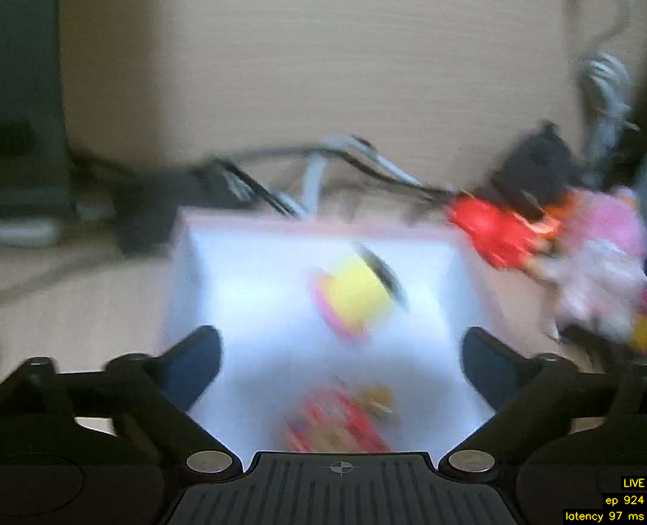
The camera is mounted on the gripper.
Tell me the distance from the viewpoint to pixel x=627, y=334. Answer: Pixel x=627, y=334 sits about 11.3 inches away.
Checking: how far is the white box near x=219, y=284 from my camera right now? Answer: Close to 12.1 inches.
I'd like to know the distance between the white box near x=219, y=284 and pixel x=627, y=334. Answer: roughly 12.4 inches
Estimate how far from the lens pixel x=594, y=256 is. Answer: It's 12.9 inches away.
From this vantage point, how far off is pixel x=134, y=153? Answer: Looks like 13.8 inches.
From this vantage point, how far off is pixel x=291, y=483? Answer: Close to 2.3 inches.
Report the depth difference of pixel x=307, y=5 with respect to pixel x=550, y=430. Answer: Around 9.0 inches, I think.
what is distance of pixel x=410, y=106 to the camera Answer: It's roughly 14.8 inches from the lens.
